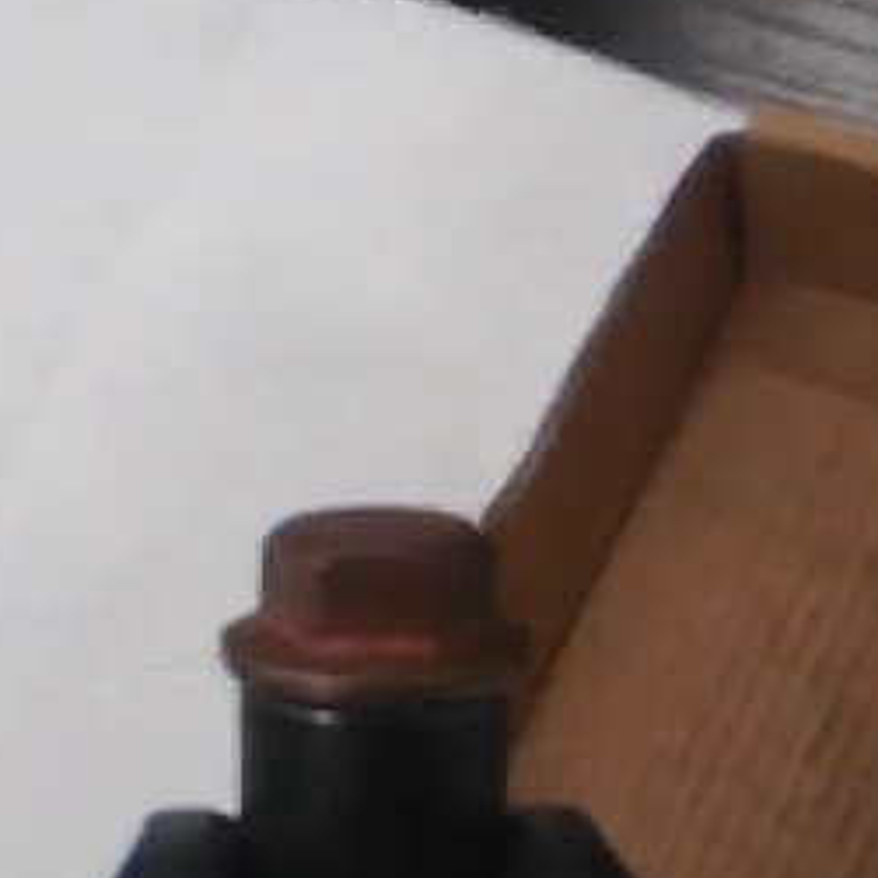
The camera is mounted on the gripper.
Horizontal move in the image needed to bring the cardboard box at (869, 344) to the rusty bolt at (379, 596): left.
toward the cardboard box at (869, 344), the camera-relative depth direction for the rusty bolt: farther
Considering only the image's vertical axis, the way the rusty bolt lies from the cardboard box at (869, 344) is down.
